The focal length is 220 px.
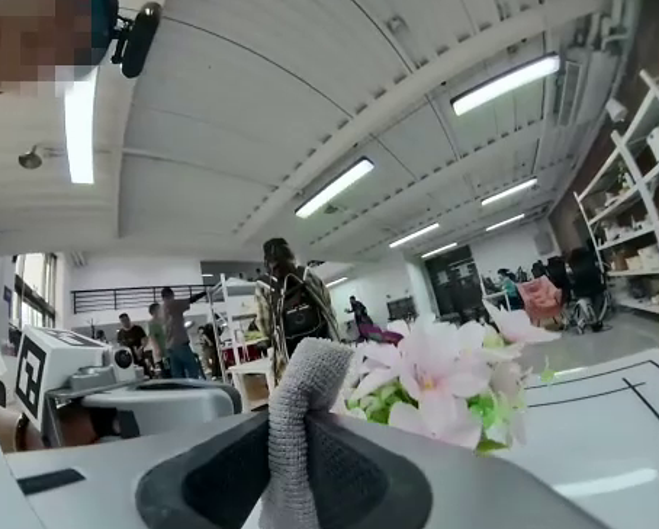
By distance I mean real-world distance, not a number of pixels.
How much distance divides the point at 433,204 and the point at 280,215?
3.336m

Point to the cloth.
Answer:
(307, 378)

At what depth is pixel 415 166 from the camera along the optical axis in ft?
11.042

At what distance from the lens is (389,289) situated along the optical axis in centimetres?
511.7

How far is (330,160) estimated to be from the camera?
99.51 inches

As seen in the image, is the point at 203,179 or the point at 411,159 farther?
the point at 411,159

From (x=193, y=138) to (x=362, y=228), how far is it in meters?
3.963

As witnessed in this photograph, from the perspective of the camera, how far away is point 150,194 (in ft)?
6.917

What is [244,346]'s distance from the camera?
2.643 meters

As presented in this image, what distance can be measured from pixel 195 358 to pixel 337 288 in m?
3.430

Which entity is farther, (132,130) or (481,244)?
(481,244)

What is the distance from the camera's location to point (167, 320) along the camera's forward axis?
7.910 feet

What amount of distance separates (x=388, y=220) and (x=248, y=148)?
11.623 feet

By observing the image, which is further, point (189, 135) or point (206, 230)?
point (206, 230)

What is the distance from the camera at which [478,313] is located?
3.044m

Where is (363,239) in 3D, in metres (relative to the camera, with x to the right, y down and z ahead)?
(0.802, -0.601, 5.265)

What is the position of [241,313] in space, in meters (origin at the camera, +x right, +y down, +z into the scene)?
(-1.299, 0.705, 3.015)

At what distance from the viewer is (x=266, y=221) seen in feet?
11.104

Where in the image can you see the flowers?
[450, 369]
